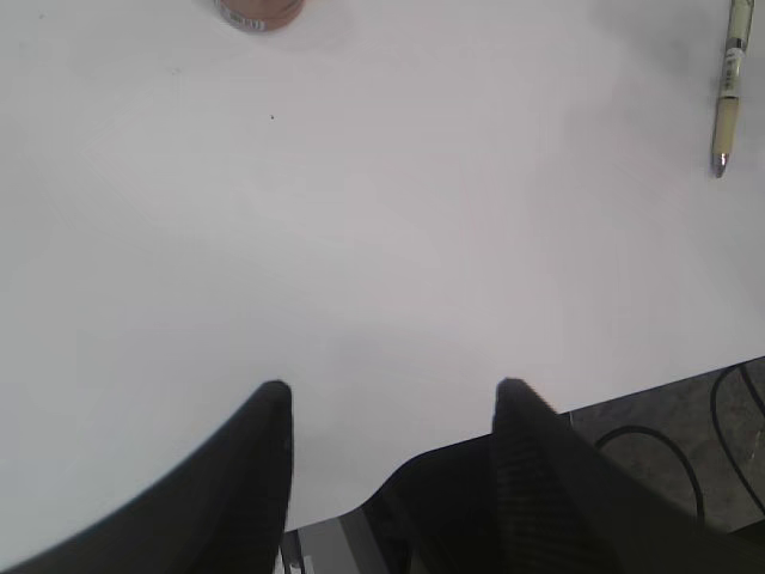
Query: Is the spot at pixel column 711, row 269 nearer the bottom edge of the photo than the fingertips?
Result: no
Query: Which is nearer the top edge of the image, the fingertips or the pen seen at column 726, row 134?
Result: the pen seen at column 726, row 134
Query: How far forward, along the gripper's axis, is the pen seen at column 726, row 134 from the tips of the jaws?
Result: 0.315 m
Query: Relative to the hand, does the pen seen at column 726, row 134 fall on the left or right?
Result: right
